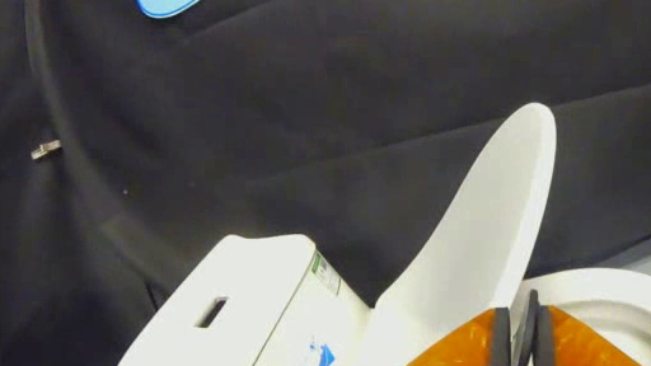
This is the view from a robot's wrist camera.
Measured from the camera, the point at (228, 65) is 0.912 m away.
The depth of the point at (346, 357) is 0.534 m.
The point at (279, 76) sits 0.889 m from the camera.
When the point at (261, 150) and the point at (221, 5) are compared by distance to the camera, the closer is the point at (221, 5).
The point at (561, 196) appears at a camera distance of 0.850 m.
